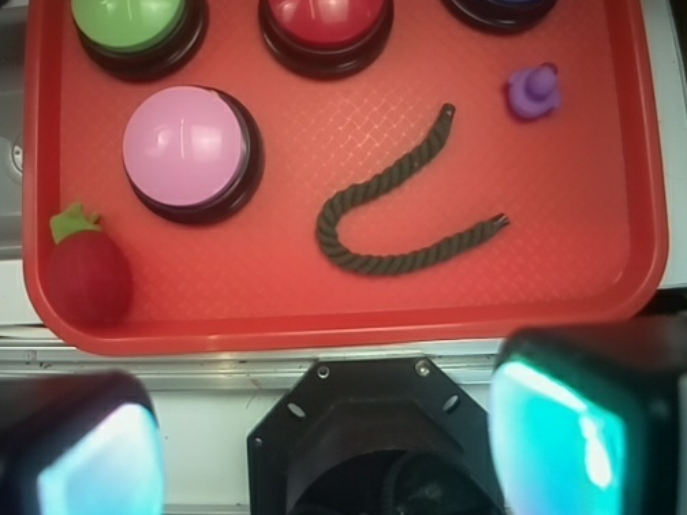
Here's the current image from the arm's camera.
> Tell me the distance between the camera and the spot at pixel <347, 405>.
approximately 10 inches
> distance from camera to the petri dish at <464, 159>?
not visible
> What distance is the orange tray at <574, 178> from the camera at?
approximately 12 inches
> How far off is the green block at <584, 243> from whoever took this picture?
no green block in this image
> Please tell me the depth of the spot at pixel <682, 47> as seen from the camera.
approximately 12 inches
